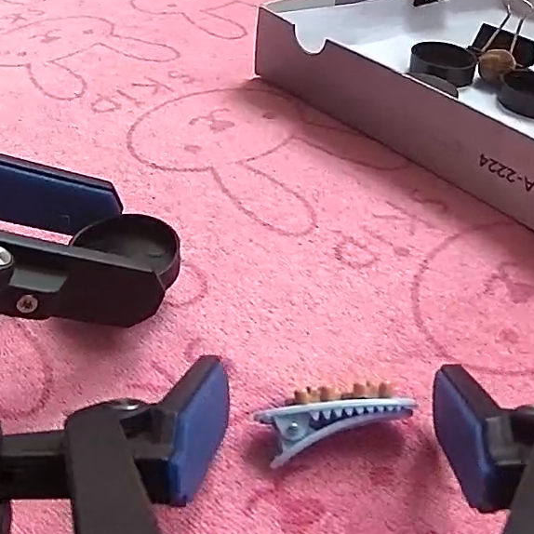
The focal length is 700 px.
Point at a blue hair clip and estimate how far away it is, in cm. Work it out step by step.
Pixel: (332, 419)
Endpoints: (273, 434), (392, 388)
Size in the image = √((392 - 273)² + (434 - 388)²) = 128 px
Real size ≈ 3.1 cm
Distance from the camera = focal length · real size / size in the image = 700 · 3.1 / 128 = 17.0 cm
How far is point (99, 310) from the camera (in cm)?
16.7
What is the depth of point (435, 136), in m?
0.26
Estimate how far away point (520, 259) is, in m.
0.23
